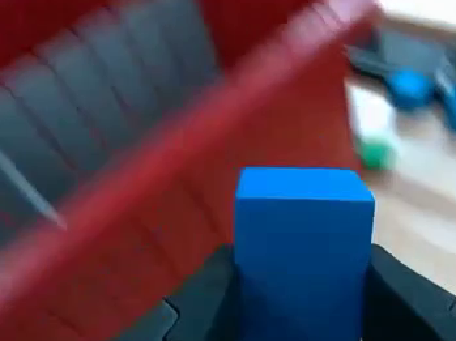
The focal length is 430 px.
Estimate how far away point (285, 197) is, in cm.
8.9
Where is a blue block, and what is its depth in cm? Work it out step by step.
Location: (410, 85)
Opposite edges: (390, 94), (433, 83)
Apparent size = sqrt((433 - 390)^2 + (94 - 83)^2) = 44 px
Real size ≈ 4.5 cm
Depth = focal length * real size / apparent size = 430 * 4.5 / 44 = 44.0 cm
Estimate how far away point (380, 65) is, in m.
0.503
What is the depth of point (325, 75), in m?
0.246
